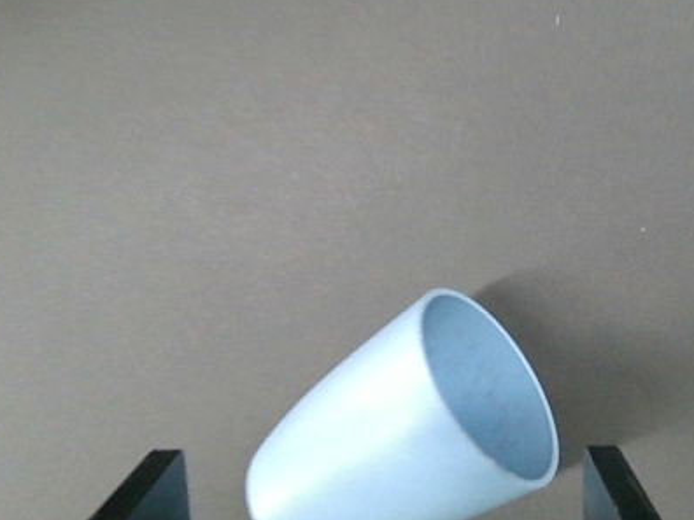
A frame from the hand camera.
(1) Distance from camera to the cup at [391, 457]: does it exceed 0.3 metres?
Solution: No.
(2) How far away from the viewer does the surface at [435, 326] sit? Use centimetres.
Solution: Approx. 23.5 centimetres.
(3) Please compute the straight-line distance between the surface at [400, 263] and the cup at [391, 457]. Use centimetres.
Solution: Approx. 10.1 centimetres.
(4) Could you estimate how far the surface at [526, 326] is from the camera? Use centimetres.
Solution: Approx. 27.0 centimetres.
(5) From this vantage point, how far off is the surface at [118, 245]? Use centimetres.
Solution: Approx. 34.6 centimetres.
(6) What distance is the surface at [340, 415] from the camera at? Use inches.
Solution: Approx. 8.8 inches.
